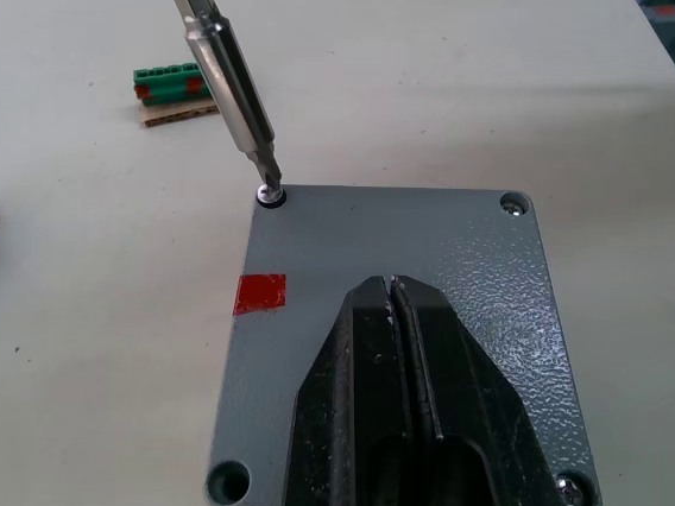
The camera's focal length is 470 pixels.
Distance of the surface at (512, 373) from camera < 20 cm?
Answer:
yes
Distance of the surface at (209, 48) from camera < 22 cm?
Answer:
yes
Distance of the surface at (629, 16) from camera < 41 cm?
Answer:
yes
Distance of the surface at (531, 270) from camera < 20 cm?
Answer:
yes
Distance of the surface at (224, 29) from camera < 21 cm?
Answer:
yes
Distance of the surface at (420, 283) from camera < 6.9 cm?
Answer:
no
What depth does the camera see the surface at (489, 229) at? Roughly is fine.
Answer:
12 cm
